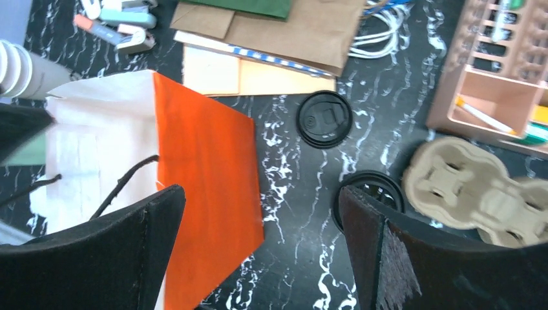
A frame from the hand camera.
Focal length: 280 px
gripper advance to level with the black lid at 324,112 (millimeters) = 240
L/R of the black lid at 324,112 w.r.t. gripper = right
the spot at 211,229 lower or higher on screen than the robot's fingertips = lower
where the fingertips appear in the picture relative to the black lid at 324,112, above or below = below
